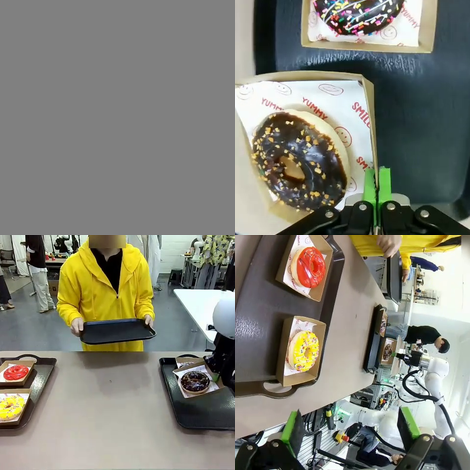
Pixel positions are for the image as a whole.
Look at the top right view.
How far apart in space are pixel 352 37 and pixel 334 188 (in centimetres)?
14.4

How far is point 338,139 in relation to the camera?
0.151 m

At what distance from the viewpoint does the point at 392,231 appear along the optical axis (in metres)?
0.082

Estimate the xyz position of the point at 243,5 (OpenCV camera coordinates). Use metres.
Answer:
(-0.153, -0.154, 0.244)

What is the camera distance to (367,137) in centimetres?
15.0

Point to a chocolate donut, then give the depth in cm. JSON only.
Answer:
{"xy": [298, 159], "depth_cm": 15.5}

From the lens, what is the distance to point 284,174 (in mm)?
171

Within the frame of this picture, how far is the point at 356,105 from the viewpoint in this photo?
14.4 centimetres

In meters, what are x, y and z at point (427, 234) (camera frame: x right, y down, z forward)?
(0.034, 0.055, 0.087)

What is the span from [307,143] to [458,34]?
0.667 ft

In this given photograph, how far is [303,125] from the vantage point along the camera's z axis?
0.484ft

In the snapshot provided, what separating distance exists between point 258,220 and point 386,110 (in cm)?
30.7

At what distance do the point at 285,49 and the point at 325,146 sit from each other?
0.516ft

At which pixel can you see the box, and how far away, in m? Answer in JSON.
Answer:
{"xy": [367, 103], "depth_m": 0.139}

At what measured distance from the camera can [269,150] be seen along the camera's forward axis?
163 millimetres

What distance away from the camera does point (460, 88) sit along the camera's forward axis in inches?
9.18

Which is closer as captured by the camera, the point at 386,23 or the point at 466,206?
the point at 386,23

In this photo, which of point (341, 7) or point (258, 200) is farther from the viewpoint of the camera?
point (258, 200)
